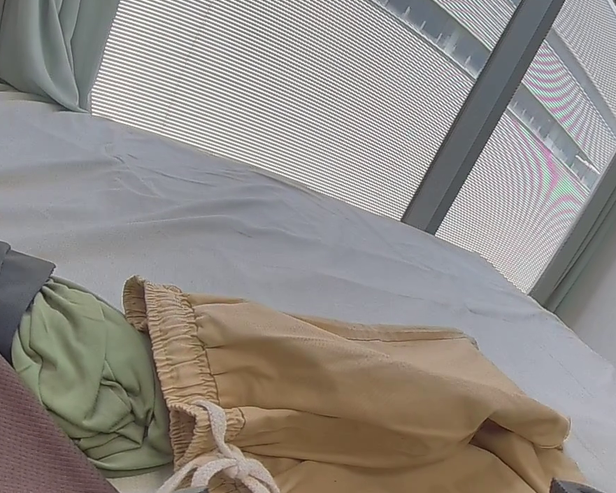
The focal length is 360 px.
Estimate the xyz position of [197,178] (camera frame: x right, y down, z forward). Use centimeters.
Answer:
(-22.2, -13.8, 73.3)

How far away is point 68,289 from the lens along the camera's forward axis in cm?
23.8

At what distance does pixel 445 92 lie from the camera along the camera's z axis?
136.2cm

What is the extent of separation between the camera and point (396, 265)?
0.771 meters

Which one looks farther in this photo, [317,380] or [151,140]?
[151,140]

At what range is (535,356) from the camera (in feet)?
2.047

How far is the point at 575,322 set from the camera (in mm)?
1701

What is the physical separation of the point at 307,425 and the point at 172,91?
3.608ft

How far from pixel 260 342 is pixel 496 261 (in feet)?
5.966

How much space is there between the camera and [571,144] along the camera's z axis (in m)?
1.554

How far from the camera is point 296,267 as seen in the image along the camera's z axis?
1.726 feet

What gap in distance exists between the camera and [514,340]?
65.7 centimetres

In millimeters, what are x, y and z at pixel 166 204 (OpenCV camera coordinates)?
(-206, -64, 524)

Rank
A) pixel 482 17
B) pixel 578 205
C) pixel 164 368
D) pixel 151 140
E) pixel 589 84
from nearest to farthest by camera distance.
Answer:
pixel 164 368, pixel 151 140, pixel 482 17, pixel 589 84, pixel 578 205

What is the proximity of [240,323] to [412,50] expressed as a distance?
1348mm

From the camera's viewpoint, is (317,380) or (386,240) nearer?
(317,380)

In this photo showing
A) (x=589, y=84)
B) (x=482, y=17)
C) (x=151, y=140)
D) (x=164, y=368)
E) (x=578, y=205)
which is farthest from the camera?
(x=578, y=205)

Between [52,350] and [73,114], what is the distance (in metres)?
0.877

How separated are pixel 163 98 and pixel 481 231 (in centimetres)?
142.5

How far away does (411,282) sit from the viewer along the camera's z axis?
705 millimetres

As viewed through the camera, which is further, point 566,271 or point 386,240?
point 566,271

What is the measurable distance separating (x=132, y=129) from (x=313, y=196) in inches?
21.00

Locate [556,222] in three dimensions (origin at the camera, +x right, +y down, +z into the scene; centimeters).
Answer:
(137.2, -17.9, 174.9)
